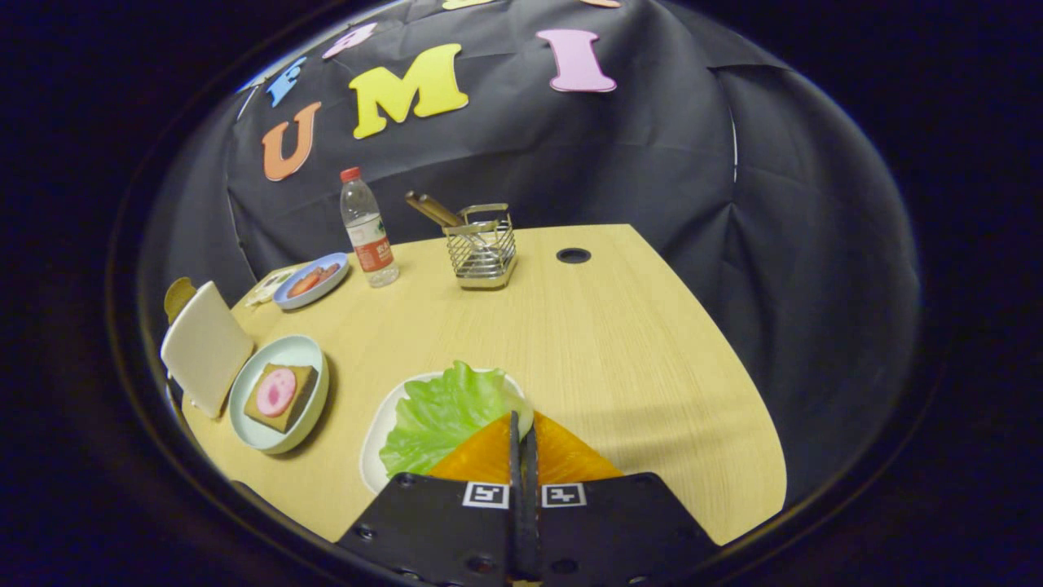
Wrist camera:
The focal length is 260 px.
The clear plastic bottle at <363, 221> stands 0.227 meters high.
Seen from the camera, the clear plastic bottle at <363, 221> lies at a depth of 0.333 meters.
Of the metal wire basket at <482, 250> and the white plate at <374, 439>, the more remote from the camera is the metal wire basket.
